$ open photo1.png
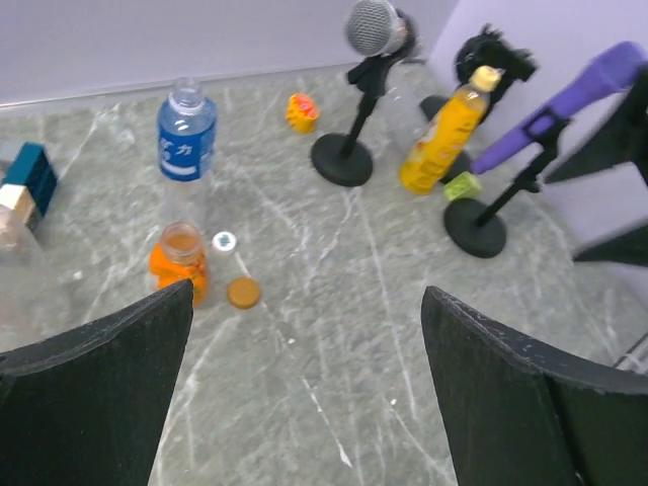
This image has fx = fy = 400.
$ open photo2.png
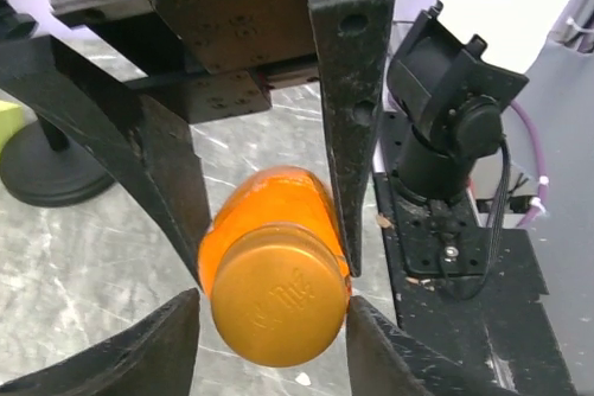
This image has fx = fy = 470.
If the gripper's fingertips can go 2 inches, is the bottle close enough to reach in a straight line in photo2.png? yes
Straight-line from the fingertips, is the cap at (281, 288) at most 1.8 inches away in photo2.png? yes
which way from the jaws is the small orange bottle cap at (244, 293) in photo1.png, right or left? left
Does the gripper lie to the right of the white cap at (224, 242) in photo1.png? yes
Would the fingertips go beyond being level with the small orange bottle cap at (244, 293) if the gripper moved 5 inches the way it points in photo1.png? no
